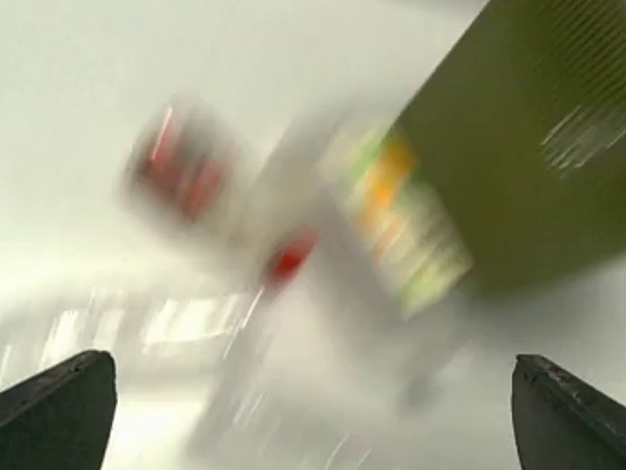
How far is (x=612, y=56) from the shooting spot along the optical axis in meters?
0.421

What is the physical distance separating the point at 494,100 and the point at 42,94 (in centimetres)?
32.6

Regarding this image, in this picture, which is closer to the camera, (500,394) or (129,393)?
(129,393)

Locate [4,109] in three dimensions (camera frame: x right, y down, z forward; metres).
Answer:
(-0.214, -0.087, 0.507)

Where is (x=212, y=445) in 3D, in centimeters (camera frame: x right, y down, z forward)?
(-6.9, 14.5, 48.0)

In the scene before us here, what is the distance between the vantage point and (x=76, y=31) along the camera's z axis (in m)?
0.551

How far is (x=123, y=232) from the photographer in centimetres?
51.0

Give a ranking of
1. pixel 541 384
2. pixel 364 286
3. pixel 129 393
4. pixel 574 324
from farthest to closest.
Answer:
pixel 574 324 > pixel 364 286 > pixel 129 393 > pixel 541 384

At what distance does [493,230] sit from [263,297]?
0.618ft

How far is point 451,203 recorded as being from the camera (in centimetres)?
58.6

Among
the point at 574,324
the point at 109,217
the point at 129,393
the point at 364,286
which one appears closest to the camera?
the point at 129,393

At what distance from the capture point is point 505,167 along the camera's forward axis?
52.4 cm

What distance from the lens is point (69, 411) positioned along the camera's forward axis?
0.125 m

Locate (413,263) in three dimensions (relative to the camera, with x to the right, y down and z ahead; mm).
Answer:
(74, 21, 523)

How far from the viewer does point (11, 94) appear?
0.512 meters

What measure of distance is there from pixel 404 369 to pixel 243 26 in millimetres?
317

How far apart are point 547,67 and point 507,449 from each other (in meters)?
0.306

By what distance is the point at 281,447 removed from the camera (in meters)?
0.498

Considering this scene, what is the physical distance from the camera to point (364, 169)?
547mm

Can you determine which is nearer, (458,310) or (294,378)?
(294,378)

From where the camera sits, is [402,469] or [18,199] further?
[402,469]

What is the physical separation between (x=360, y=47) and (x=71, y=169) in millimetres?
289

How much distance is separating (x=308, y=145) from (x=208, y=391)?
223 millimetres
